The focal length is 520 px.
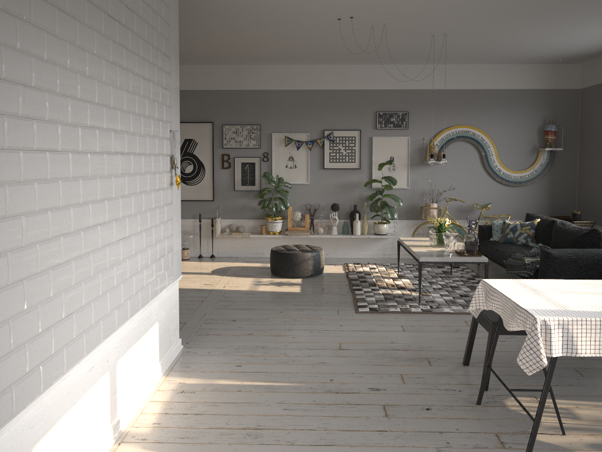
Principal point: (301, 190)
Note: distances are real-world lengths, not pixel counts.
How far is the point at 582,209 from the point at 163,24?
689 centimetres

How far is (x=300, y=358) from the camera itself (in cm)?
400

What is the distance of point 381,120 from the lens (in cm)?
805

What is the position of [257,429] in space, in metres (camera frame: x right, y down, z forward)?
(-0.25, 1.35, 2.95)

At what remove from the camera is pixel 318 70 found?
26.4 ft

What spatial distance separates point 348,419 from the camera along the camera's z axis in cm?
306

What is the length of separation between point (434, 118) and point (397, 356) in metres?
4.86

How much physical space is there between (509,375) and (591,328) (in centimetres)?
143

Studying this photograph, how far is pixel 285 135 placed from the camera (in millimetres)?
8107

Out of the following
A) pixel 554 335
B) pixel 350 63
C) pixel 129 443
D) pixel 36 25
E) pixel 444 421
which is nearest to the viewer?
pixel 36 25

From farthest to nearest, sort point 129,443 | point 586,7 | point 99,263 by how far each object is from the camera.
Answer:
point 586,7 → point 129,443 → point 99,263

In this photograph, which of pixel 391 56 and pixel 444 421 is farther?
pixel 391 56

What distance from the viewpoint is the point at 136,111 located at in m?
3.12

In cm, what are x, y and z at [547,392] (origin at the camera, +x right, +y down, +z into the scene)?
(119, 97, 251)

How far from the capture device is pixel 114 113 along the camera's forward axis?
2792 mm

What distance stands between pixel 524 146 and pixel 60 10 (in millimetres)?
7338

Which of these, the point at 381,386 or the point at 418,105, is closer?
the point at 381,386

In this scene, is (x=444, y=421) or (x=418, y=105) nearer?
(x=444, y=421)

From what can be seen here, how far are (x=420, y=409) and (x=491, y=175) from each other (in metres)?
5.56

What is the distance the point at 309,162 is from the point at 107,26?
5560 mm

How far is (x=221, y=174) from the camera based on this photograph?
8.19 m

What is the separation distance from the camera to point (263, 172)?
817 centimetres

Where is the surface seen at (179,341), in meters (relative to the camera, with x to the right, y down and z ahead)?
(-0.98, 1.21, 4.16)
